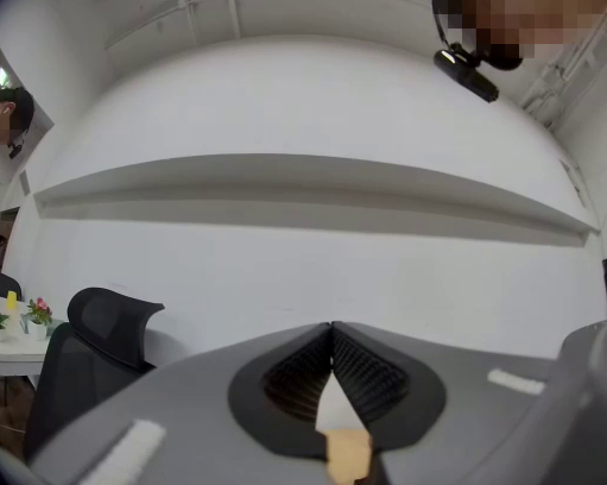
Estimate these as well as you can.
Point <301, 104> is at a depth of 55.8 cm.
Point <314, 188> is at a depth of 62.3 cm.
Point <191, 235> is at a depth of 58.7 cm.
